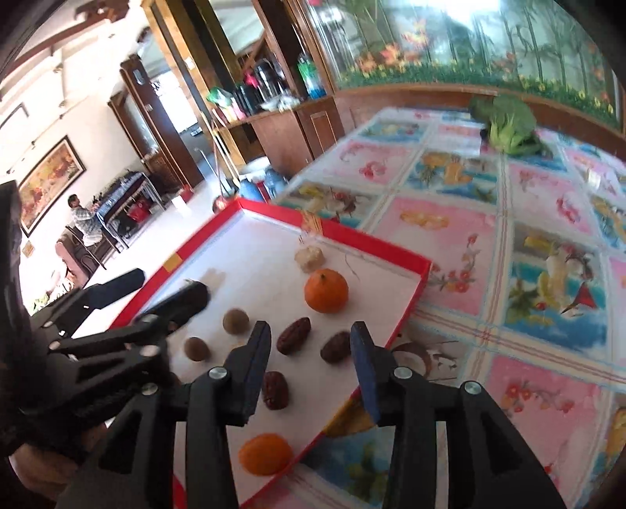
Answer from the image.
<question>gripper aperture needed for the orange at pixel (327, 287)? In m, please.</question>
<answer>The estimated width of the orange at pixel (327, 287) is 0.032 m.</answer>
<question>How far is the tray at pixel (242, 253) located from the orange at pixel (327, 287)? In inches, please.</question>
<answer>Measured point to point, the tray at pixel (242, 253) and the orange at pixel (327, 287) are 5.3 in apart.</answer>
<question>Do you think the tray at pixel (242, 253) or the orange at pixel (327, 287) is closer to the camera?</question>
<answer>In the comparison between the tray at pixel (242, 253) and the orange at pixel (327, 287), the closer to the camera is the orange.</answer>
